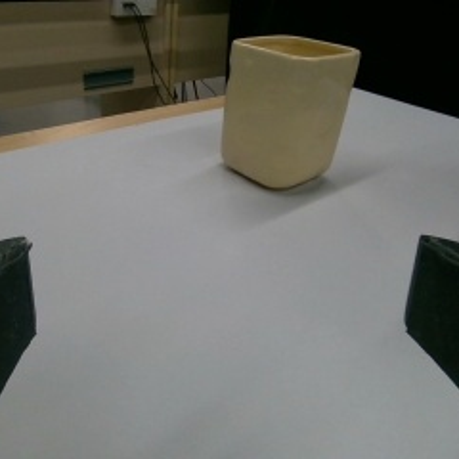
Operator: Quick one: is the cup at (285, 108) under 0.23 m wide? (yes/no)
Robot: Yes.
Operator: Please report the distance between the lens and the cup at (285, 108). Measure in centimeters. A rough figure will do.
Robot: 31 cm.
